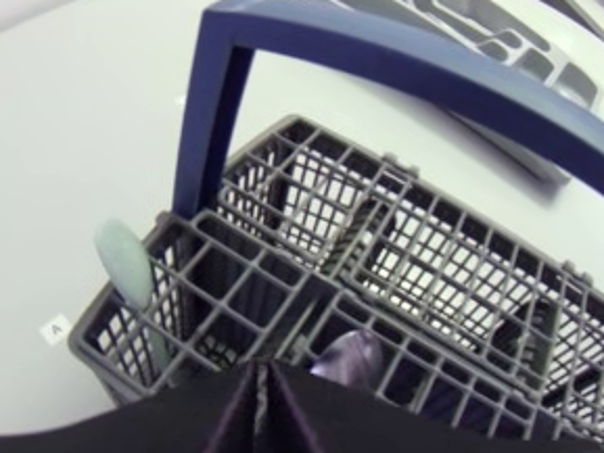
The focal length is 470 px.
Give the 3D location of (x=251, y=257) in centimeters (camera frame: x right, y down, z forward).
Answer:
(-1.9, 1.2, 18.3)

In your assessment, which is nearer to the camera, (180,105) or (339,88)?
(180,105)

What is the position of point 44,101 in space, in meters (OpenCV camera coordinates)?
(-0.229, -0.116, 0.372)

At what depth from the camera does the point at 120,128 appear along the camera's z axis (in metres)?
0.36

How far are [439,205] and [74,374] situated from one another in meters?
0.22

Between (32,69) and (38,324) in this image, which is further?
(32,69)

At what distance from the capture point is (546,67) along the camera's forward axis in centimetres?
53.2

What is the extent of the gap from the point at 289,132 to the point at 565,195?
0.34 metres

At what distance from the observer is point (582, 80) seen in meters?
0.56

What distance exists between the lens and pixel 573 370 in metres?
0.17

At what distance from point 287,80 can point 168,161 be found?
15.7cm

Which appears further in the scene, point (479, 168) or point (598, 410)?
point (479, 168)

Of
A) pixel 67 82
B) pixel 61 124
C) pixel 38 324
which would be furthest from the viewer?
pixel 67 82

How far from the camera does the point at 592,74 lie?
650mm

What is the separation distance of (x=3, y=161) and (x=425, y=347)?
0.34 meters

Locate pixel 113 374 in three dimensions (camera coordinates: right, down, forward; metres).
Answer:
(-0.065, 0.052, 0.150)

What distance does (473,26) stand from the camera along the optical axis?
1.873 feet

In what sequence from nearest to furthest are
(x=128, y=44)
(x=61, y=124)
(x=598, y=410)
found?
(x=598, y=410) < (x=61, y=124) < (x=128, y=44)

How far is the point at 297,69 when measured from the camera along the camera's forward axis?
45.9 cm

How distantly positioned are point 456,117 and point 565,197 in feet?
0.45

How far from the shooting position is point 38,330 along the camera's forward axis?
0.25 metres

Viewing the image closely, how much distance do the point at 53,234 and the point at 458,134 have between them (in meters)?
0.37

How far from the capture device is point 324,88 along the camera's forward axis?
1.467 feet
